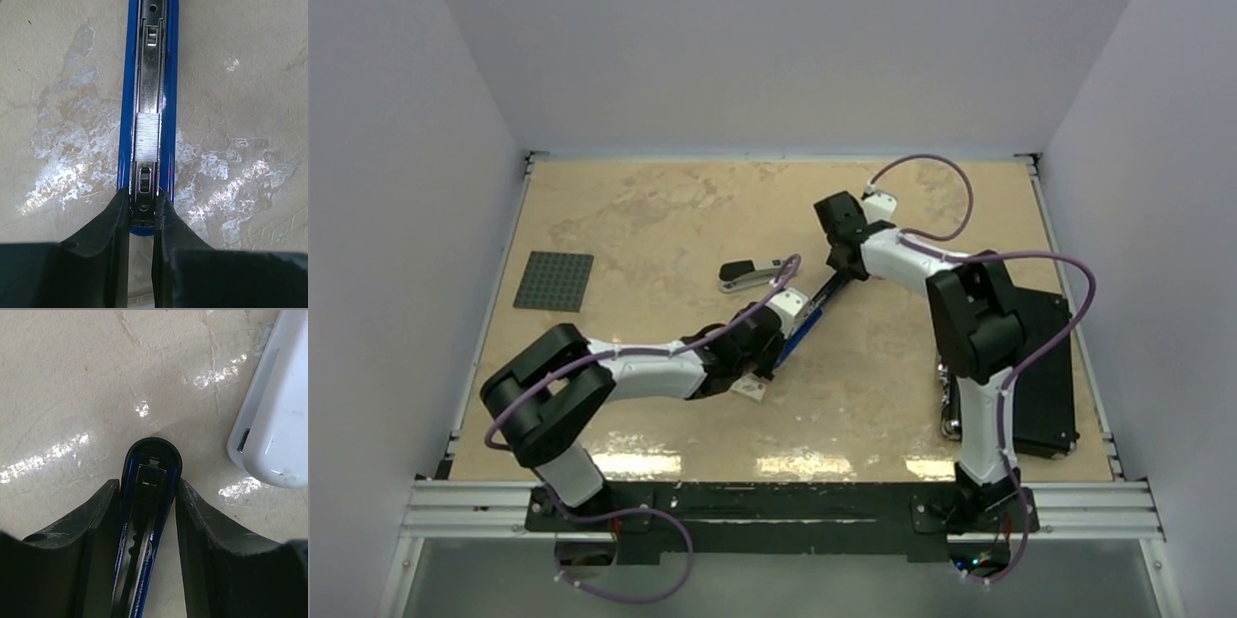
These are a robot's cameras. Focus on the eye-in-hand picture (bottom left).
[request] From fingertips to the white oblong casing at (289, 377), what's the distance?
[reply] 8.4 cm
